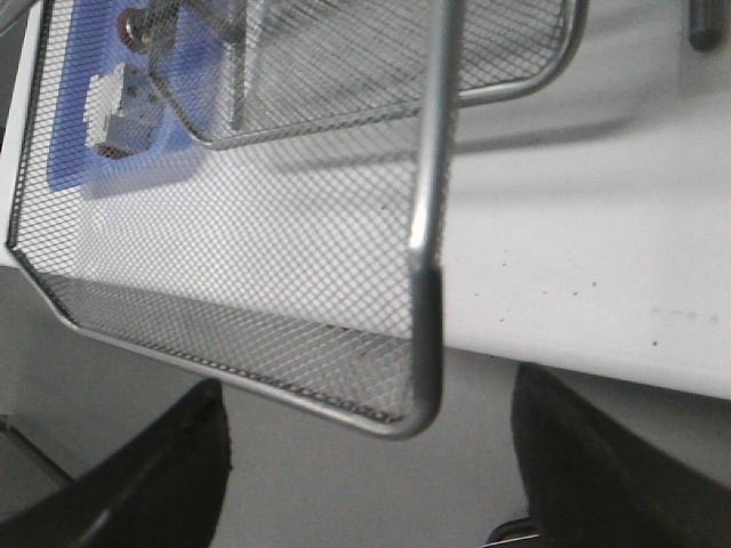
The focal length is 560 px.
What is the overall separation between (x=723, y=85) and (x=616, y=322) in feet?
0.28

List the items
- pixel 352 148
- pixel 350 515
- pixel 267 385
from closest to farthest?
pixel 267 385 < pixel 352 148 < pixel 350 515

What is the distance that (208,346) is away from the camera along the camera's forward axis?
8.88 inches

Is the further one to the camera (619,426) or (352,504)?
(352,504)

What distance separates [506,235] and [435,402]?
5.00 inches

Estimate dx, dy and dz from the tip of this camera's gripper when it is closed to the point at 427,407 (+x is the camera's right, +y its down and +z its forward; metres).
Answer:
(0.011, 0.000, 0.007)

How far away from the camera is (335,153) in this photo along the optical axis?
0.32 meters

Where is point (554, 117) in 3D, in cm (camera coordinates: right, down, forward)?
(7.7, -5.8, 22.7)

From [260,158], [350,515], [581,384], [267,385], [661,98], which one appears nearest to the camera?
[267,385]

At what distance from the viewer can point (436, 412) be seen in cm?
12.6

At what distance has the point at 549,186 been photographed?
0.22 meters

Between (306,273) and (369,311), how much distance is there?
5.3 centimetres

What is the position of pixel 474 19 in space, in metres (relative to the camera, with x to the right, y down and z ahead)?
(0.052, -0.110, 0.259)

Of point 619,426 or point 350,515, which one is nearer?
point 619,426

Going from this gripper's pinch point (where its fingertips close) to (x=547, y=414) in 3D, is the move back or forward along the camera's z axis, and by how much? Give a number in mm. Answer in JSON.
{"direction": "back", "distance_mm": 23}

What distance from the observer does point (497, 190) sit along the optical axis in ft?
0.79

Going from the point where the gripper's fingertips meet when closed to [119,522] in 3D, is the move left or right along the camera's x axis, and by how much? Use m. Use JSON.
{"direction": "left", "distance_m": 0.032}

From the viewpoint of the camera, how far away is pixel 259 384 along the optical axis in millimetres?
181

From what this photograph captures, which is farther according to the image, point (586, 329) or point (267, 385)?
point (586, 329)

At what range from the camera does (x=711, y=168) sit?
18.6cm

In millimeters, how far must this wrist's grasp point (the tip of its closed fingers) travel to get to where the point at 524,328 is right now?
124

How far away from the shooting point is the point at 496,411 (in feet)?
3.56

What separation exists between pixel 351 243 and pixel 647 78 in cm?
15.4

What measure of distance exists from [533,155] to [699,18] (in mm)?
70

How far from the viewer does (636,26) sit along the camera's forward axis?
0.21 meters

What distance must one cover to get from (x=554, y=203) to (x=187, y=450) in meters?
0.17

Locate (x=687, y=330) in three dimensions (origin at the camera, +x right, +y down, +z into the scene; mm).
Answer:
(106, 23, 185)
